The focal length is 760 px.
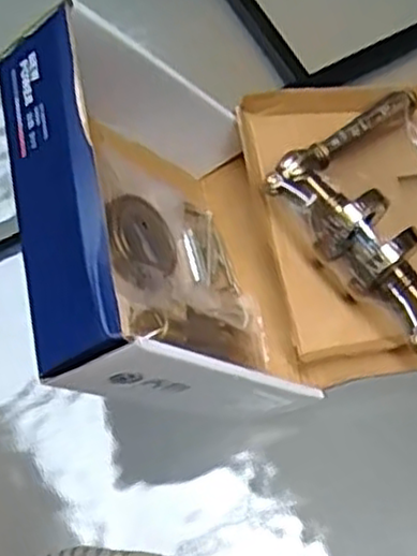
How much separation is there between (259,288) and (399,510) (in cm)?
19.5

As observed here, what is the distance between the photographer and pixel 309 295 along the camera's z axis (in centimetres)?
47.5

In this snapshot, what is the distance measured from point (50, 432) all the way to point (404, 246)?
30.9cm

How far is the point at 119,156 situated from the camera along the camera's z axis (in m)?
0.46

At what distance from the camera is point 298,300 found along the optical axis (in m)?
0.47

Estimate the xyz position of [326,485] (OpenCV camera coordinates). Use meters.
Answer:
(0.088, 0.154, 0.549)

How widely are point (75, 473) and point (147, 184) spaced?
260 millimetres

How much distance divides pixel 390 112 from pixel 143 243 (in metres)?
0.20

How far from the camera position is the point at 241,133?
0.50m

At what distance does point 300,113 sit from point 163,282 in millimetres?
168

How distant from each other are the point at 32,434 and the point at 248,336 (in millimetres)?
211

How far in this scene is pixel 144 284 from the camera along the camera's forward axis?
0.41 meters

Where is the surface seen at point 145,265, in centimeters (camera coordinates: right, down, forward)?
(-3.4, -0.6, 41.7)

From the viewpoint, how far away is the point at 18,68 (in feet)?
1.30

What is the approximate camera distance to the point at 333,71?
574 millimetres

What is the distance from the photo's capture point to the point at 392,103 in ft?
1.69

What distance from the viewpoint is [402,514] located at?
0.53 metres

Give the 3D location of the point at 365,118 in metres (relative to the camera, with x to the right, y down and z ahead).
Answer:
(0.100, -0.100, 0.498)
